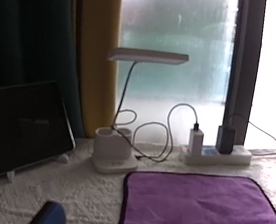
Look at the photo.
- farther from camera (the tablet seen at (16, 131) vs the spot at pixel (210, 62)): the spot at pixel (210, 62)
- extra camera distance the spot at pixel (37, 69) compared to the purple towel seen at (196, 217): 9 inches
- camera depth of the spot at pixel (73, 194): 18 inches
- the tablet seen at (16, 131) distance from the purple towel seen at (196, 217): 16 inches
